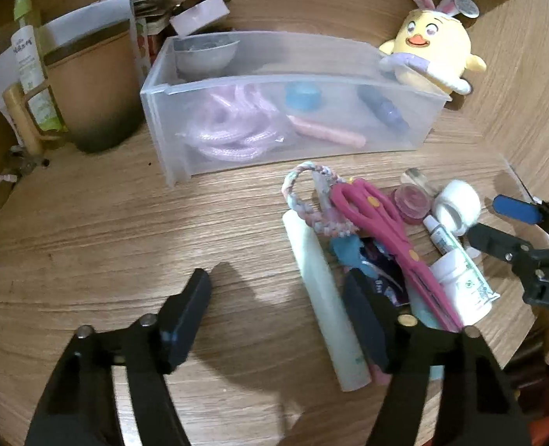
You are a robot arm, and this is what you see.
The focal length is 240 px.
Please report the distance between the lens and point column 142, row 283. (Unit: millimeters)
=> 123 millimeters
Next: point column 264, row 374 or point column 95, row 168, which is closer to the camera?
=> point column 264, row 374
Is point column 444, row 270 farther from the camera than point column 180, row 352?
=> yes
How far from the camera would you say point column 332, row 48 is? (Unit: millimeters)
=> 241 millimeters
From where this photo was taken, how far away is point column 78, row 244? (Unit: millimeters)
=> 129 millimeters
